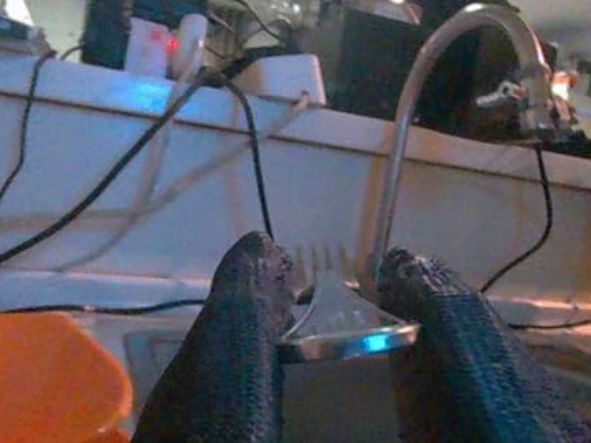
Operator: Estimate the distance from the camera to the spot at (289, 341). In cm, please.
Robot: around 7.2 cm
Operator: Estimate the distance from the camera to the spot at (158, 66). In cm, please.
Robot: around 57.2 cm
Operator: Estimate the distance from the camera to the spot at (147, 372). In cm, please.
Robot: around 41.4 cm
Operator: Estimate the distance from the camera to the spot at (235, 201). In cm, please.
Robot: around 57.4 cm
